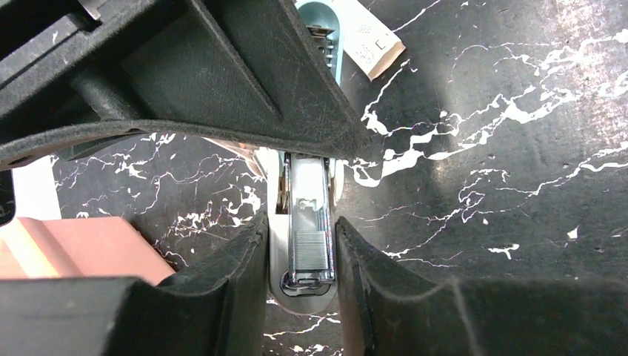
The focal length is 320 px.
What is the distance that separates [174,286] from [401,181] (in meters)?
0.183

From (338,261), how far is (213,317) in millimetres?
76

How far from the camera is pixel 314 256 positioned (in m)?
0.121

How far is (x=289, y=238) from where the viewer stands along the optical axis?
12.3 centimetres

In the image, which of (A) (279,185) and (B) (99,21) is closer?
(B) (99,21)

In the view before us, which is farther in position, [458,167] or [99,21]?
[458,167]

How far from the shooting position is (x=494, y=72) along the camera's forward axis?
18.9cm

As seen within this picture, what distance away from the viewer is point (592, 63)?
166 mm

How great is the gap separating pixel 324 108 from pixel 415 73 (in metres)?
0.126

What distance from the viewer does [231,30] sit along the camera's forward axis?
100 millimetres

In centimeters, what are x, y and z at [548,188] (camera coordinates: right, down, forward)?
(13.6, 0.4, 17.9)

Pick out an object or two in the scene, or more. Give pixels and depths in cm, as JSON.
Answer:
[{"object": "stapler", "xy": [309, 245], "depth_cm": 12.2}]

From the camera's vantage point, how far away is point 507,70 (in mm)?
185

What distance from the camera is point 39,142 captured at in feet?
0.280

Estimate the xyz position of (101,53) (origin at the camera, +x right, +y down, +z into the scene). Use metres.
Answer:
(-0.057, -0.035, 0.087)

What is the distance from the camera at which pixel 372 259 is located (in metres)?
0.091

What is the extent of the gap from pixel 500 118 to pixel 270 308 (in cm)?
23.5

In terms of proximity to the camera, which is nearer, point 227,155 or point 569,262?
point 569,262
